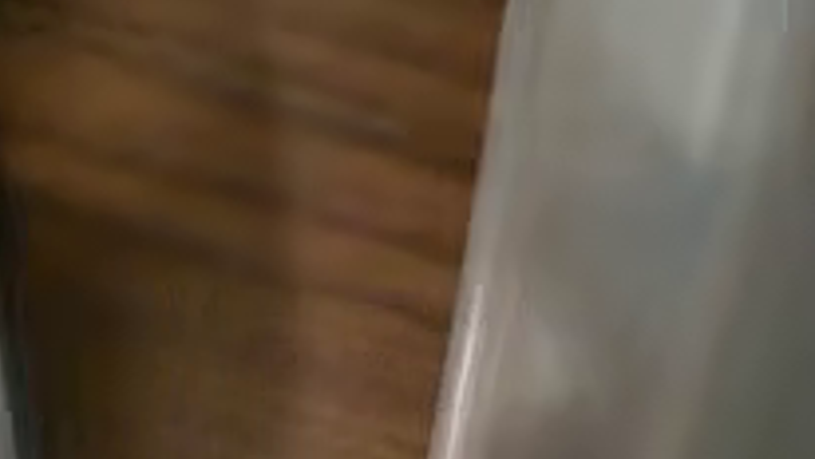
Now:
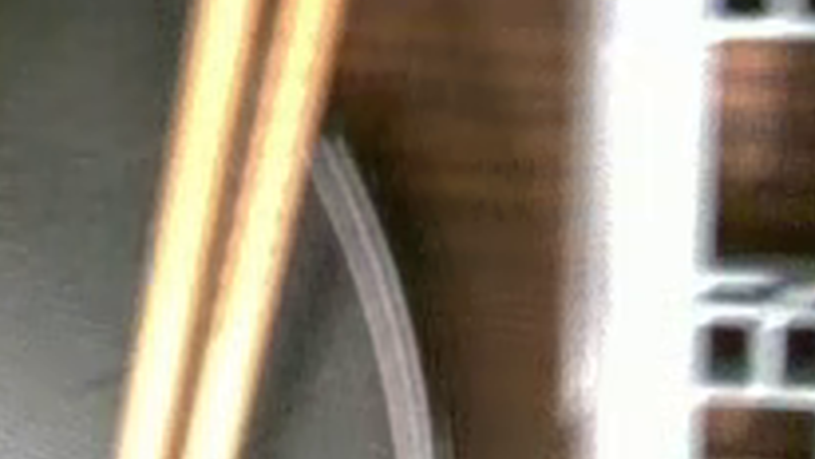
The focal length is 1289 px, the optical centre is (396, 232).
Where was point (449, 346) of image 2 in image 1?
[76, 449]
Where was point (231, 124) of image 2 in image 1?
out of view
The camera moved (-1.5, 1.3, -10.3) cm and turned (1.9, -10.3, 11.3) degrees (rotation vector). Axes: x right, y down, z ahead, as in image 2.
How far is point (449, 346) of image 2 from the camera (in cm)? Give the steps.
In image 1: (76, 449)
Lens distortion: small
Without the rotation = (76, 449) rotated by (-1.9, 10.3, -11.3) degrees = (363, 522)
Disparity in y = 522 - 346 = 176 px
Pixels from centre = 522 - 232 = 290 px
Depth = (focal length · move down - pixels from centre · move ahead) / disparity = (1289 · 1.3 - 290 · (-10.3)) / 176 = (1675.7 - (-2987)) / 176 = 4662.7 / 176 = 26.5 cm
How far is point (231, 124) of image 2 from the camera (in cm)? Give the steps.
In image 1: out of view, so can't triangulate
Estimated depth ≈ 24.5 cm
